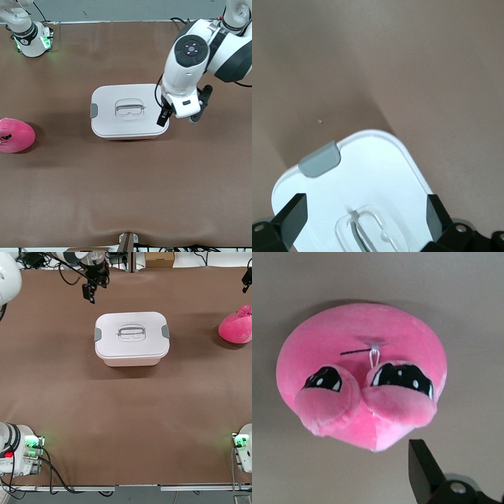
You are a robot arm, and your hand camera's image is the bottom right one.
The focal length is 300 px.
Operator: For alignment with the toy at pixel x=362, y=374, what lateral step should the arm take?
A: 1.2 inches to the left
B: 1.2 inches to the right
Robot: B: 1.2 inches to the right
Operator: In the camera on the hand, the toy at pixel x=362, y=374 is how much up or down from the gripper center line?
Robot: 0.7 inches up
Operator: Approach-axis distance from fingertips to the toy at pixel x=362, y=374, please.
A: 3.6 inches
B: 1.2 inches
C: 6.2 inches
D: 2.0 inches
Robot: A: 3.6 inches
